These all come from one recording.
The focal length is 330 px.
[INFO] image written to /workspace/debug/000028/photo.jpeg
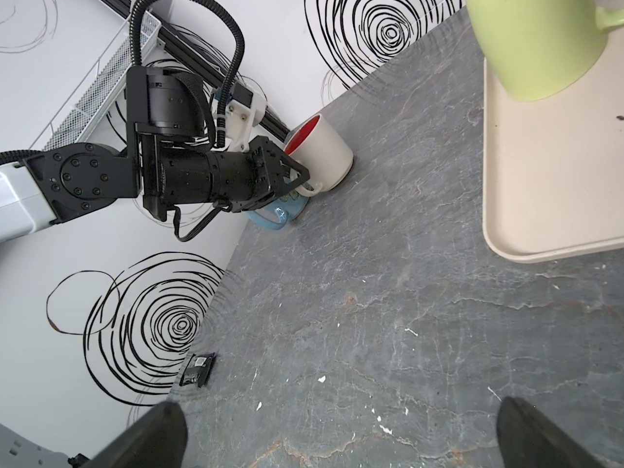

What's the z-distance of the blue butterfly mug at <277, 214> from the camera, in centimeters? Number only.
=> 56.8
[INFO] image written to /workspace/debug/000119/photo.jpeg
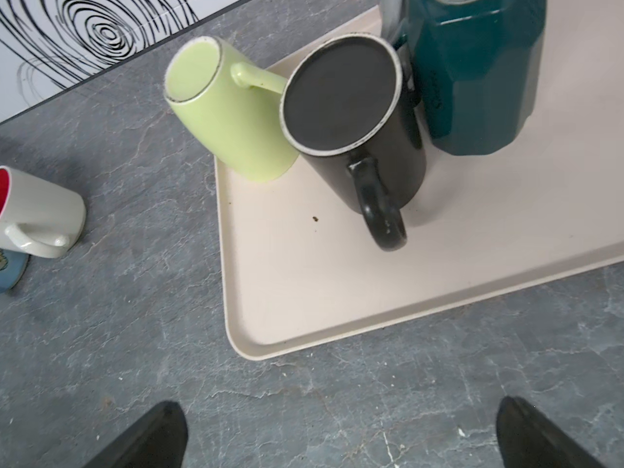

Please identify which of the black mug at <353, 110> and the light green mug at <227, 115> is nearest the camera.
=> black mug
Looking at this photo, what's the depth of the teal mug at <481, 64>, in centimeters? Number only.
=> 16.7
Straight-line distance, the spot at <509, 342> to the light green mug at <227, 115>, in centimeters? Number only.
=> 24.9
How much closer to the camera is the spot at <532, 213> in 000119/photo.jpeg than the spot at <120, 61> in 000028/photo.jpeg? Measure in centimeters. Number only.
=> 53.1
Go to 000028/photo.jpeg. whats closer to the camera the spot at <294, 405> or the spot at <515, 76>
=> spot at <515, 76>
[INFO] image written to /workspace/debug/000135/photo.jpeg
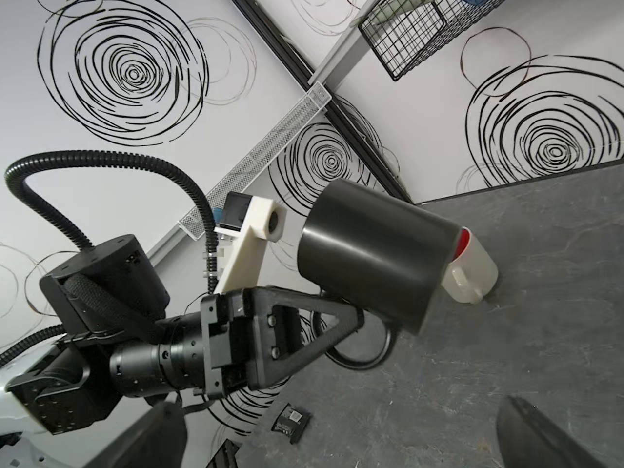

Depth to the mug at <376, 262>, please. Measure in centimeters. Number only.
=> 21.4
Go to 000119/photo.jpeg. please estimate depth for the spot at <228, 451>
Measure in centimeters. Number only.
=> 27.5
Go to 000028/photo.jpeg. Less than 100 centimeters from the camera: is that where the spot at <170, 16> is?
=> Yep
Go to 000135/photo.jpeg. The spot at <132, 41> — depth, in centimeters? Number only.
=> 74.7
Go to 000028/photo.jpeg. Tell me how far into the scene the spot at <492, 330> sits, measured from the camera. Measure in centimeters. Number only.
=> 22.2
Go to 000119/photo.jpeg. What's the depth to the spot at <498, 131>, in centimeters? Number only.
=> 21.3
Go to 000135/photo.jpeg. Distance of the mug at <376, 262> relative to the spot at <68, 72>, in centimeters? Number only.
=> 78.9
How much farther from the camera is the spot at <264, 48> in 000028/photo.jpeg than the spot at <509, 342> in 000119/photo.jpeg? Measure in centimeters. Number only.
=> 56.5
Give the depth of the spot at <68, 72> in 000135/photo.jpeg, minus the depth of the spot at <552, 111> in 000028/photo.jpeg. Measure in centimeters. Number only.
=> 44.6
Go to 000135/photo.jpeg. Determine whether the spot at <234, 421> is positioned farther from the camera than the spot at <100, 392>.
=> Yep
